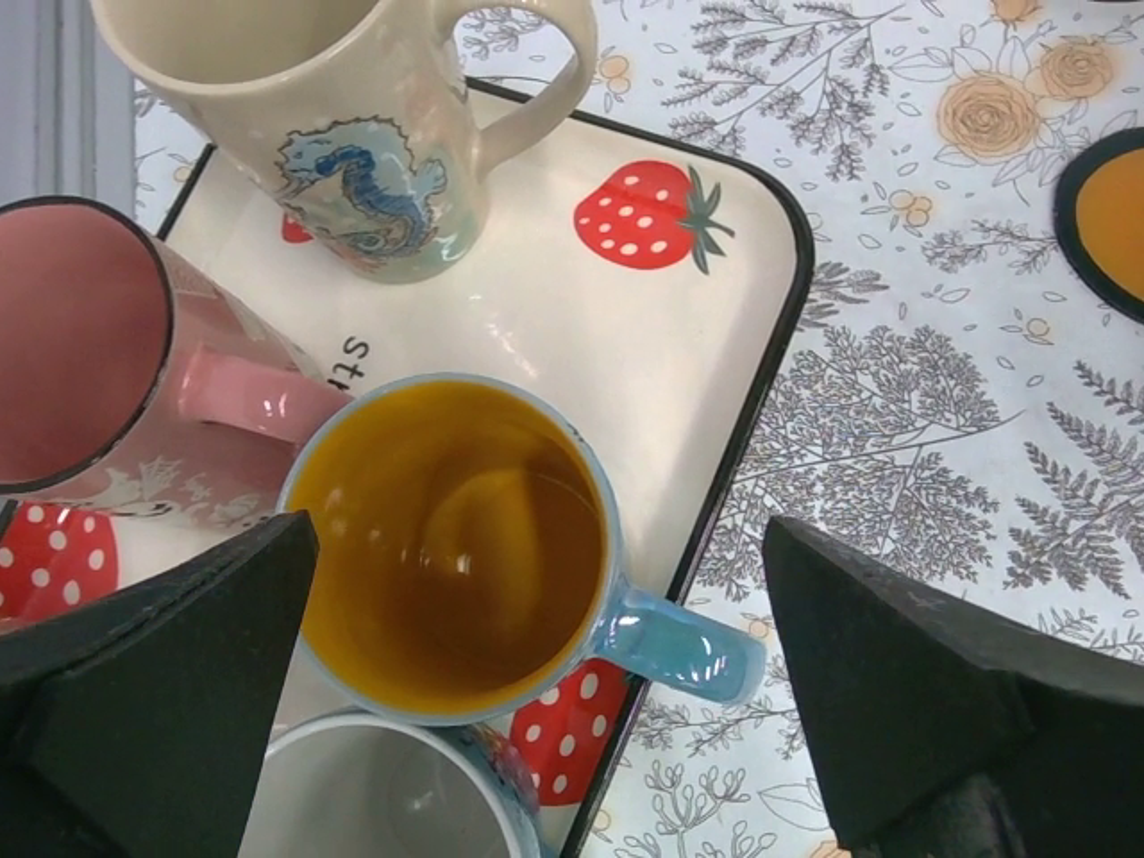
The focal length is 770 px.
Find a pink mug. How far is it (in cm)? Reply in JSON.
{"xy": [99, 392], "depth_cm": 28.0}
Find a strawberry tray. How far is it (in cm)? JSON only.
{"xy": [614, 308], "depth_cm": 31.3}
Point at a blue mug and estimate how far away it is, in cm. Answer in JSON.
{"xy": [472, 590], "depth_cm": 28.8}
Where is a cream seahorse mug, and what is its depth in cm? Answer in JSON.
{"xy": [313, 81], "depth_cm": 19.5}
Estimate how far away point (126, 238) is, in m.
0.216
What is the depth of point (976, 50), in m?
0.320
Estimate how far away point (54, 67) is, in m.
0.435
